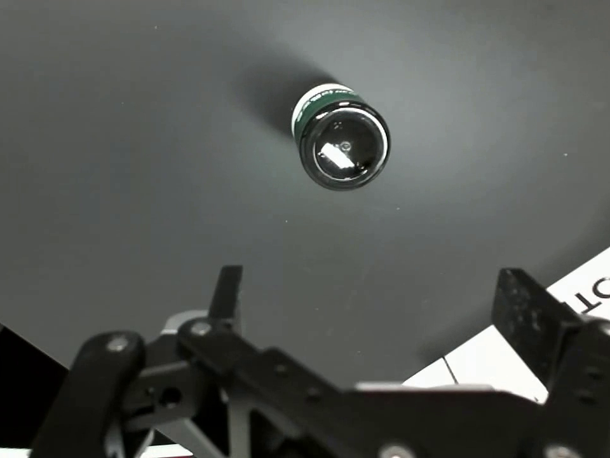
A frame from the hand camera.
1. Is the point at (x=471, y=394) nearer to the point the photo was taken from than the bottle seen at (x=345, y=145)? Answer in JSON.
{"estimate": true}
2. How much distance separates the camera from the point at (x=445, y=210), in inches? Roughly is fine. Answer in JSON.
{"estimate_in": 19}
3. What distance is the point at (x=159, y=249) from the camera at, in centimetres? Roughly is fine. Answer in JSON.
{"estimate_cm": 47}
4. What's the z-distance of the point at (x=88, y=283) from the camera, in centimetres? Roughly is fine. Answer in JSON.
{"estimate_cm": 47}
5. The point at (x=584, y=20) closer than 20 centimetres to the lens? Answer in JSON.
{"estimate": false}
